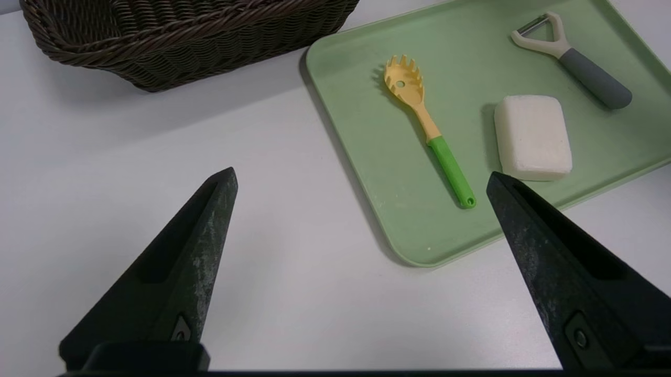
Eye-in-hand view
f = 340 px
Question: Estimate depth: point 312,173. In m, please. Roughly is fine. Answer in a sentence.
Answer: Looking through the camera, point 312,173 is about 0.33 meters away.

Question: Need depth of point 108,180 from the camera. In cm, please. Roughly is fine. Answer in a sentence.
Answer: The distance from the camera to point 108,180 is 32 centimeters.

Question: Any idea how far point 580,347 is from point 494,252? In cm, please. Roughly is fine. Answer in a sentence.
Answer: Point 580,347 and point 494,252 are 25 centimeters apart.

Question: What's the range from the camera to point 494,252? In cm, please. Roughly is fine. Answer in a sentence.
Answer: The camera is separated from point 494,252 by 31 centimeters.

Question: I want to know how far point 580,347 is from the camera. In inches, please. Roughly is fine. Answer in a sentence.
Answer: The distance from the camera to point 580,347 is 3 inches.

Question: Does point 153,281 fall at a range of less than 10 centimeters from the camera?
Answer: yes

